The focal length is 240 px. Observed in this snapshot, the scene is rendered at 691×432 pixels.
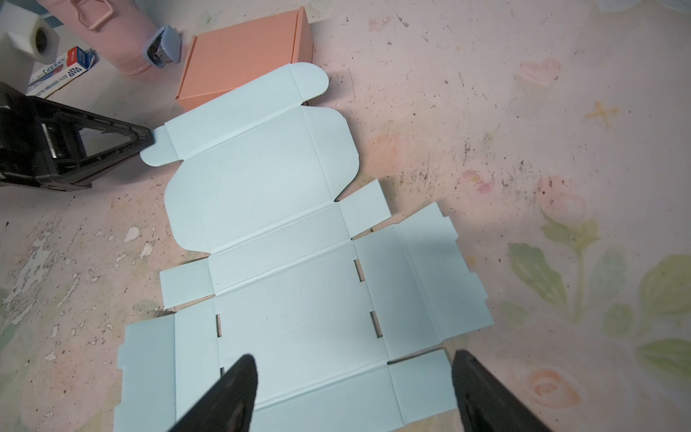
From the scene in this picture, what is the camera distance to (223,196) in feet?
0.861

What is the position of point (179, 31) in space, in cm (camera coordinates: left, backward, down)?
(28.7, -40.6, -30.3)

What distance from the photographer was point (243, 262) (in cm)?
24.9

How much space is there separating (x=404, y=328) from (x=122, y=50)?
1.743ft

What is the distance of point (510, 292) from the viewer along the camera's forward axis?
0.194 m

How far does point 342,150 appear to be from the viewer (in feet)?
0.836

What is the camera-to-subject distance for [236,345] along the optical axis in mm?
228

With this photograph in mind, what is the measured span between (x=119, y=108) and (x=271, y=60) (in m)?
0.292

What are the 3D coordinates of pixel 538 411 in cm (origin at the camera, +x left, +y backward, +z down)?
(-13.0, -16.9, 12.0)

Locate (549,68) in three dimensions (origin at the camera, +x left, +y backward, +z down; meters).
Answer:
(-0.198, -0.244, -0.148)

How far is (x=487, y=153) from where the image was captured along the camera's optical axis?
0.758ft

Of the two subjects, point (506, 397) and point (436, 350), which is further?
point (436, 350)

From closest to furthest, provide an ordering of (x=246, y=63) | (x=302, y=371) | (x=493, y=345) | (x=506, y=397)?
(x=506, y=397), (x=493, y=345), (x=302, y=371), (x=246, y=63)

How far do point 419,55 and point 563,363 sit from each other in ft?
1.006

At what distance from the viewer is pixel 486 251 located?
0.676ft

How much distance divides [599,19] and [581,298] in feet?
0.883

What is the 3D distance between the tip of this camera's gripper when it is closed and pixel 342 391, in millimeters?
128

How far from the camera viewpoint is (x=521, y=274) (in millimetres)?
196

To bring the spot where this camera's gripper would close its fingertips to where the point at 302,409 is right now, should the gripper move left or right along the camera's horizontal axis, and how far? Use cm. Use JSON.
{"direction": "left", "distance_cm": 3.9}

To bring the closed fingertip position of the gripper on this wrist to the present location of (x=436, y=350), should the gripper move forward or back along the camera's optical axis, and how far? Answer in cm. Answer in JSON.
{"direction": "forward", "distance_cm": 9.9}

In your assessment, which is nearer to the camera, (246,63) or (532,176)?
(532,176)

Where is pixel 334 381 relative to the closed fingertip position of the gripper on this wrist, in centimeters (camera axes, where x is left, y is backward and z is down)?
(1.3, -10.7, 7.0)

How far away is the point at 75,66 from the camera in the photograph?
42.0 centimetres

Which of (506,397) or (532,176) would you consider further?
(532,176)

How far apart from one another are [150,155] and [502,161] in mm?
356

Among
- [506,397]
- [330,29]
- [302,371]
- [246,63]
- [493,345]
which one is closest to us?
[506,397]

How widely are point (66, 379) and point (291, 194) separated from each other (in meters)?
0.299
